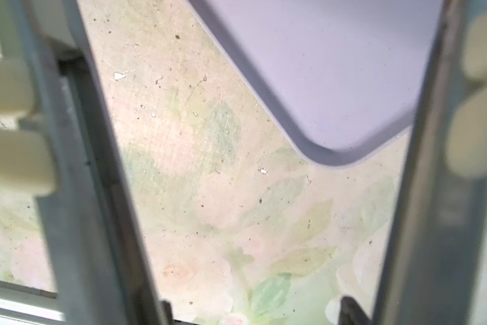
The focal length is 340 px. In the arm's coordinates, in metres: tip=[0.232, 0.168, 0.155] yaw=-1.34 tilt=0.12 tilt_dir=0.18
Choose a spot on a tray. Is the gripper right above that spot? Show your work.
Tray: at (360, 14)
Going straight down, the gripper lands at: (244, 123)
Error right in the picture ≈ 0.070 m
Error up in the picture ≈ 0.066 m
Picture right, in the arm's axes = (cos(yaw), sin(yaw)) = (cos(-1.34), sin(-1.34)) = (0.229, -0.973)
Picture up, in the arm's axes = (-sin(yaw), cos(yaw)) = (0.973, 0.229)
Move = error right * picture right + error up * picture up = 0.070 * (0.229, -0.973) + 0.066 * (0.973, 0.229) = (0.080, -0.053) m
Goal = tip + move = (0.232, 0.168) + (0.080, -0.053) = (0.312, 0.115) m
Distance to move = sqrt(0.080^2 + (-0.053)^2) = 0.096 m
Lined up (within 0.02 m)? 0.096 >= 0.02, so no
